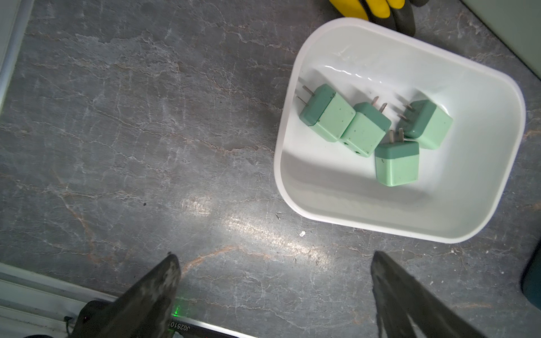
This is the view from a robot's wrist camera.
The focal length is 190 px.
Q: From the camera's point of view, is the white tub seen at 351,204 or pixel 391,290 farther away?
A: white tub seen at 351,204
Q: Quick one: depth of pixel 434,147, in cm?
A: 22.2
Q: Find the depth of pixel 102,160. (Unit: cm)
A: 20.5
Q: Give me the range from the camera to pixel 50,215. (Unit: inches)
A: 8.1
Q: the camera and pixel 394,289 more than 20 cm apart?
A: nope
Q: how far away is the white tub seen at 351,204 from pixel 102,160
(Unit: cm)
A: 28.4
